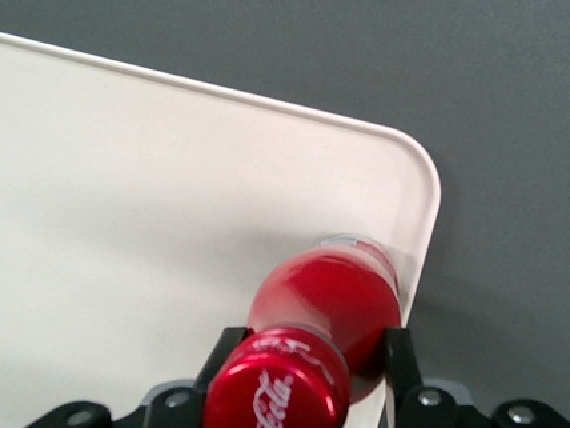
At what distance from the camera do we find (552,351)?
0.264 metres

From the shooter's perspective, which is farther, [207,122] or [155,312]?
[155,312]

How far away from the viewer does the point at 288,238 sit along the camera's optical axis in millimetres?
281

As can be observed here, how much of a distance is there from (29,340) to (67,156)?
0.386ft

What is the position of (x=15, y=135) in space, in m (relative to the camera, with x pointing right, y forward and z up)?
(-0.153, 0.307, 0.046)

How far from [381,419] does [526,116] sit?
179mm

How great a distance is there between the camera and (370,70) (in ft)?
0.837

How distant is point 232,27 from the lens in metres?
0.267

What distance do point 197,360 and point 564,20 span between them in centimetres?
26.8

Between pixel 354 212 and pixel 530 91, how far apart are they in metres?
0.108

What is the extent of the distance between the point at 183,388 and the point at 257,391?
2.8cm

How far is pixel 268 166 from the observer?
27.6 cm

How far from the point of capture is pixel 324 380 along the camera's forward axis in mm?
100

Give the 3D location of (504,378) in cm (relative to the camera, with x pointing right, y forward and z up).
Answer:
(11.9, 27.3, -8.9)

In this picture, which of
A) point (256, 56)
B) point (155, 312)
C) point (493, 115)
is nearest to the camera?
point (493, 115)

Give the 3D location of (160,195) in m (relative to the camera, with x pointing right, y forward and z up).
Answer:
(-0.068, 0.294, 0.011)

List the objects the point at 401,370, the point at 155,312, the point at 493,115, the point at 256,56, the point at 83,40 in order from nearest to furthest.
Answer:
the point at 401,370
the point at 493,115
the point at 256,56
the point at 83,40
the point at 155,312

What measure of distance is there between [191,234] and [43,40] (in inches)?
5.31

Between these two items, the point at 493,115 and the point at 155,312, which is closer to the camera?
the point at 493,115

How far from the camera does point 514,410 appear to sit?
3.94 inches

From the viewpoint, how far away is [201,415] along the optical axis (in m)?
0.112

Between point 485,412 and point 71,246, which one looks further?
point 71,246

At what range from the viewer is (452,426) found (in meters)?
0.098
